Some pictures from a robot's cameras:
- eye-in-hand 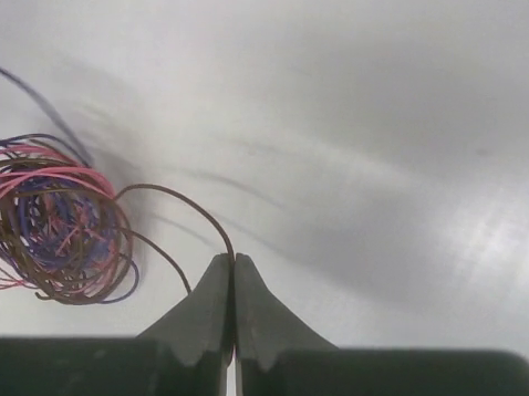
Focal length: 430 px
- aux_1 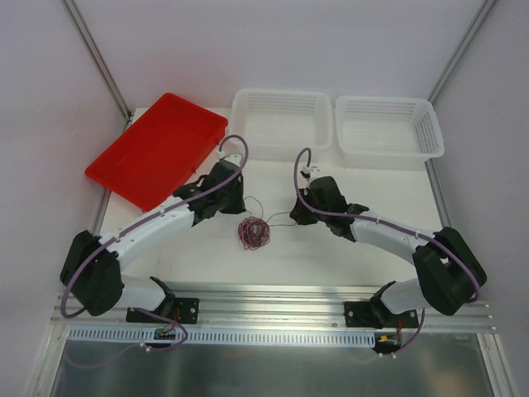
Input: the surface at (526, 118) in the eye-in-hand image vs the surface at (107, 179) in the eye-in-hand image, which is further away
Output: surface at (107, 179) in the eye-in-hand image
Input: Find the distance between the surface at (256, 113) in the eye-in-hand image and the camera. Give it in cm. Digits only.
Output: 21
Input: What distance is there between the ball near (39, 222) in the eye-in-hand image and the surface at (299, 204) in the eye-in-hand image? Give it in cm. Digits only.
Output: 13
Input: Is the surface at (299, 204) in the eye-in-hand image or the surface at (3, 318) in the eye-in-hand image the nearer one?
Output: surface at (299, 204) in the eye-in-hand image
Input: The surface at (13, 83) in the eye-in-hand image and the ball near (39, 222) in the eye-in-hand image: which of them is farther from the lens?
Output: surface at (13, 83) in the eye-in-hand image
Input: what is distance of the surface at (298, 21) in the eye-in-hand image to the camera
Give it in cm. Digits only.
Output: 21
